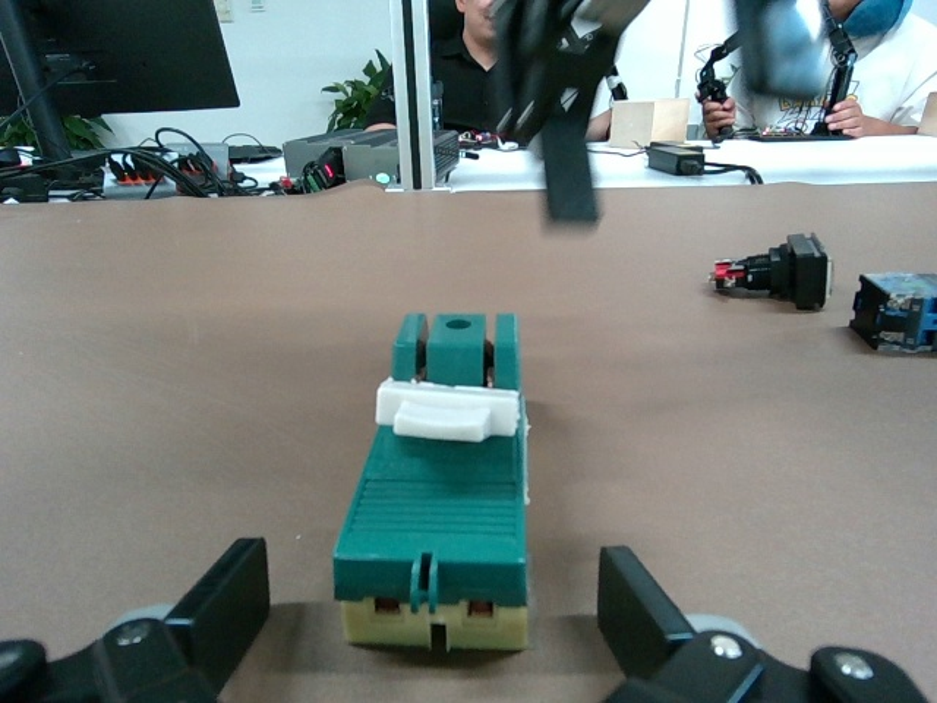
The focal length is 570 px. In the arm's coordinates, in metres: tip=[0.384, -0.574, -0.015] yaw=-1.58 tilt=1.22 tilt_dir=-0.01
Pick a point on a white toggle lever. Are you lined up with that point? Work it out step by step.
White toggle lever: pixel (447, 412)
Going straight down, the gripper lands at: (437, 572)
Gap right in the image ~ 0.004 m
Gap up in the image ~ 0.012 m
Image right, in the arm's axes = (cos(yaw), sin(yaw)) = (cos(-1.58), sin(-1.58)) = (-0.009, -1.000)
Image up, in the arm's axes = (-sin(yaw), cos(yaw)) = (1.000, -0.009)
Move = gap right * image right + gap up * image up = 0.004 * (-0.009, -1.000) + 0.012 * (1.000, -0.009) = (0.012, -0.004) m
New position = tip + move = (0.384, -0.574) + (0.012, -0.004) = (0.396, -0.578) m
Distance to move = sqrt(0.012**2 + (-0.004)**2) = 0.013 m
Lined up (within 0.02 m)? 0.013 < 0.02, so yes
